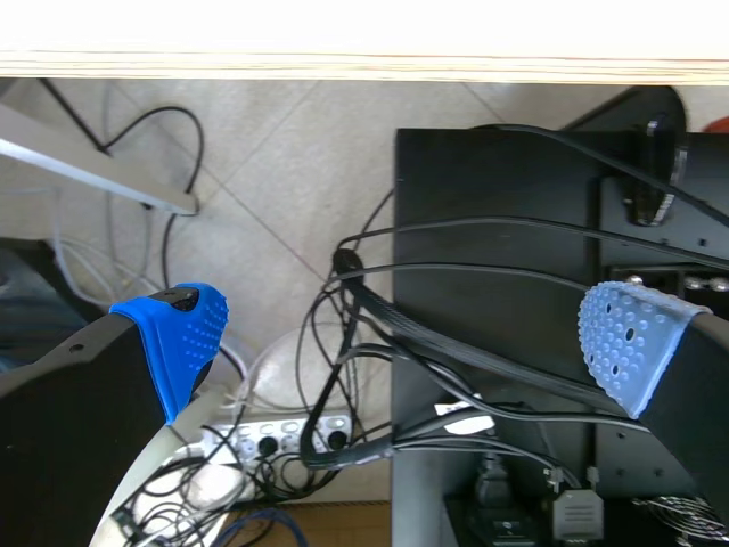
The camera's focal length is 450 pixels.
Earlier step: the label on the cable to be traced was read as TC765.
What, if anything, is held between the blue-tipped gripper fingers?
The gripper is not holding anything.
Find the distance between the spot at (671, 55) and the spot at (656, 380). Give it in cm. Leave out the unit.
9.0
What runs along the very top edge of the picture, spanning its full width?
A pale board or tabletop edge
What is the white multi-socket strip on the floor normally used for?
It is used to supply electricity to several plugged-in devices at once.
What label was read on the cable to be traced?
TC765
